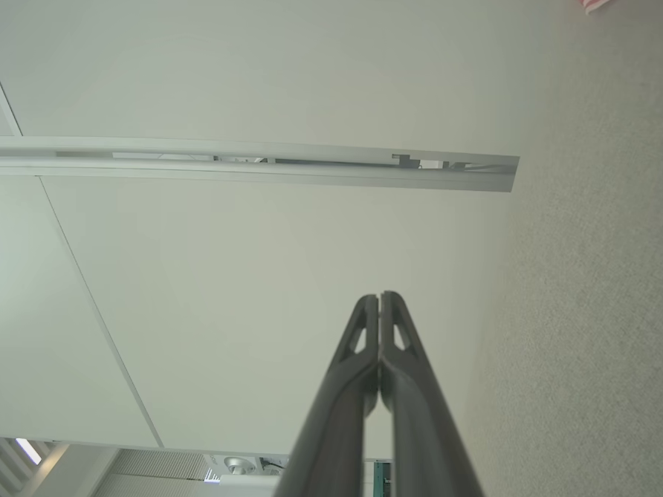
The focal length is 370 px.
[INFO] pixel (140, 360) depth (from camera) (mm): 1108
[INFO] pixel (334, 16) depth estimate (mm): 637
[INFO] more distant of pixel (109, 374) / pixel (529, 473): pixel (109, 374)
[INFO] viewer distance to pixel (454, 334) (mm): 917
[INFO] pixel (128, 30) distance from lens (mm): 701
